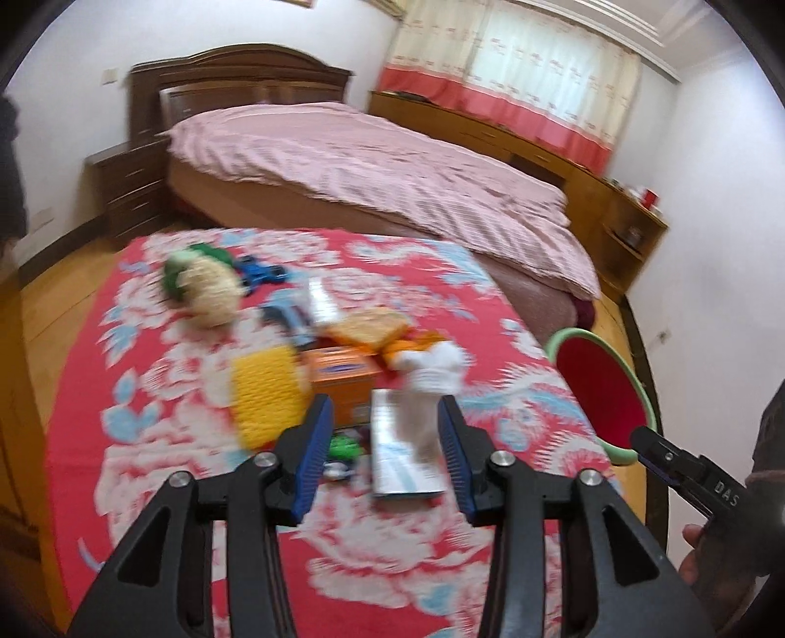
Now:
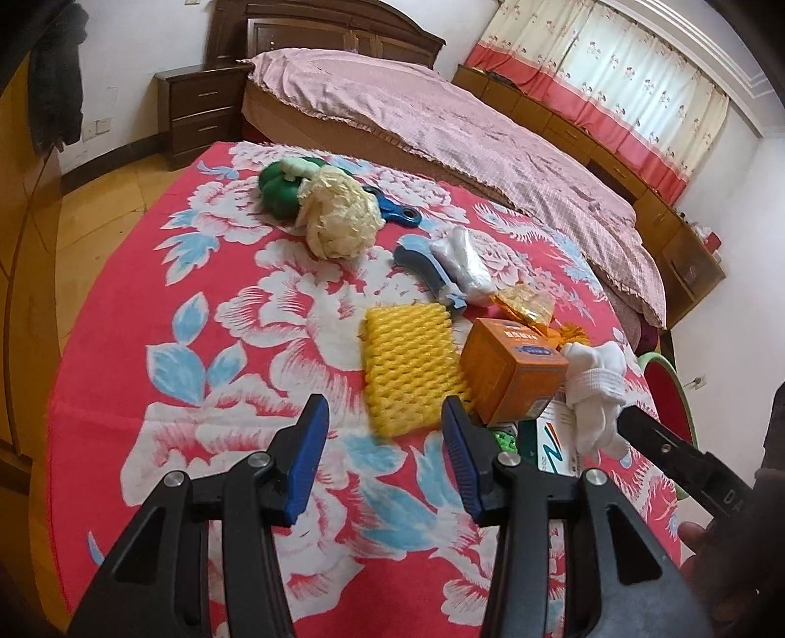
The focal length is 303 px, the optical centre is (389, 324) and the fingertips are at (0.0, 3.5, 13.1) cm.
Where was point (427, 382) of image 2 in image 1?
[275, 406]
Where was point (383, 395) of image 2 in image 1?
[242, 420]
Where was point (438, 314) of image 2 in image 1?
[284, 354]
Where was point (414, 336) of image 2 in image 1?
[265, 374]
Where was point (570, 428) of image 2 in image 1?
[413, 426]
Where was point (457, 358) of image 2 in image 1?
[299, 384]
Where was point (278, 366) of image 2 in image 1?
[181, 410]
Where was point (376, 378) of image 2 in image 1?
[238, 409]
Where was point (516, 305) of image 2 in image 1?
[348, 331]
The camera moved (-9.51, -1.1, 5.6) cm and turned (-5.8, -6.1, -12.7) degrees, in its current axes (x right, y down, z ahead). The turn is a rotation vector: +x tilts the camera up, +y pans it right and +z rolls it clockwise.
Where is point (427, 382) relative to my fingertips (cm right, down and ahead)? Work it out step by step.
Same point in image 1: (275, 406)
Lens distortion: too large to triangulate
Depth ≈ 16.9 cm
Right of the camera = (x − centre x) × depth / focal length = (427 − 389) × 16.9 / 303 = 2.1 cm
Down from the camera = (y − centre y) × depth / focal length = (382 − 324) × 16.9 / 303 = 3.2 cm
From the fingertips = (right, down, depth) − fingertips = (2.1, 3.2, 16.9) − (0.0, 3.5, 13.1) = (2.1, -0.3, 3.8) cm
Would the fingertips close on that exact spot? no
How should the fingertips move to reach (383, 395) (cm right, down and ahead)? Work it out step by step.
Same point in image 1: (242, 420)
Lens distortion: too large to triangulate
Depth ≈ 16.0 cm
Right of the camera = (x − centre x) × depth / focal length = (383 − 389) × 16.0 / 303 = -0.3 cm
Down from the camera = (y − centre y) × depth / focal length = (395 − 324) × 16.0 / 303 = 3.7 cm
From the fingertips = (right, down, depth) − fingertips = (-0.3, 3.7, 16.0) − (0.0, 3.5, 13.1) = (-0.3, 0.2, 2.9) cm
Would the fingertips close on that exact spot? no
